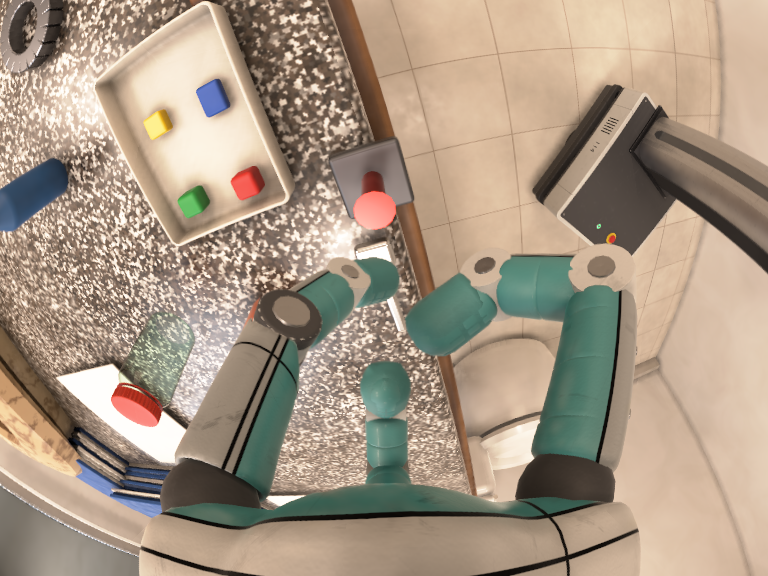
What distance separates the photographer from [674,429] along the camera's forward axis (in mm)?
1606

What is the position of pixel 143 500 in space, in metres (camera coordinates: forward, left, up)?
(0.591, 0.648, -0.573)

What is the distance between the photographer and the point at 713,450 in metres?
1.259

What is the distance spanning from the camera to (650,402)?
1852 millimetres

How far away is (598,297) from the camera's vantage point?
6.1 centimetres

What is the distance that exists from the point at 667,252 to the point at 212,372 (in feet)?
7.006

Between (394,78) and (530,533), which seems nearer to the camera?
(530,533)

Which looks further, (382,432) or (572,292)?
(382,432)

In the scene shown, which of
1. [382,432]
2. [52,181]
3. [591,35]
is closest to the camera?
[382,432]

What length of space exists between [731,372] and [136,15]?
8.648 ft

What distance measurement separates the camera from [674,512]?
1.189 meters

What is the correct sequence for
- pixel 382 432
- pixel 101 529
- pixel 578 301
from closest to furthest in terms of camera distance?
pixel 578 301 < pixel 382 432 < pixel 101 529

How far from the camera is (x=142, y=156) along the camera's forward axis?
9.07 inches

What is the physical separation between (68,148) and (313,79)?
279 millimetres

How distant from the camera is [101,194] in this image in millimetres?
252

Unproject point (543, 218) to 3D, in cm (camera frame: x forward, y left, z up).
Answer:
(126.0, -67.2, 29.3)

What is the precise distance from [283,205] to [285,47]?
14.0 cm

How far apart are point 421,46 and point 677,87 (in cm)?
117.9

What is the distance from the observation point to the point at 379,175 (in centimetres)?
25.3

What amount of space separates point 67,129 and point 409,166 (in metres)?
1.039

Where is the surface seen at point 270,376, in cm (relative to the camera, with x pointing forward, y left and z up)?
(6.5, 2.4, -1.9)

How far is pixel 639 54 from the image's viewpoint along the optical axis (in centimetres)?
79.2

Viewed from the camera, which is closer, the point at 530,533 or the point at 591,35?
the point at 530,533
